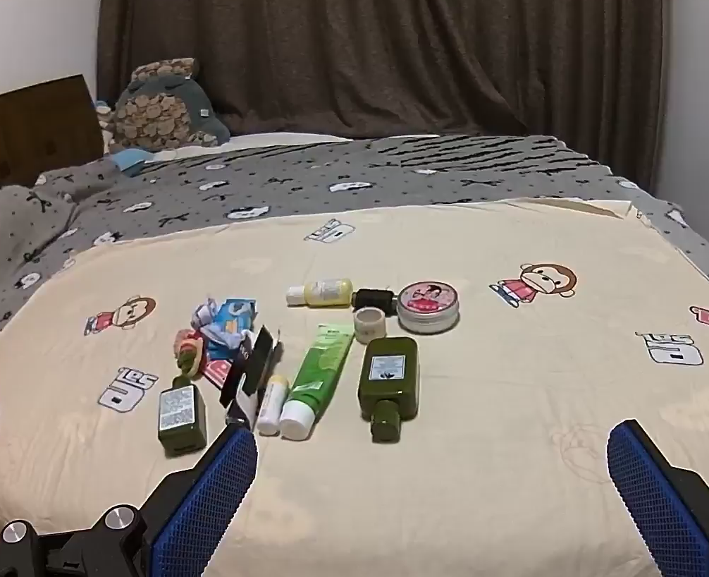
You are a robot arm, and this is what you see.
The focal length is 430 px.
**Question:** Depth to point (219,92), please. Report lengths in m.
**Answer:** 1.7 meters

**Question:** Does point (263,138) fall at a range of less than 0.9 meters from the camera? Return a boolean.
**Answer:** False

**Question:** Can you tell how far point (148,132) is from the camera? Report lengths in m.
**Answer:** 1.6 meters

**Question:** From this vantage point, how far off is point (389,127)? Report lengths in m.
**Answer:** 1.6 meters

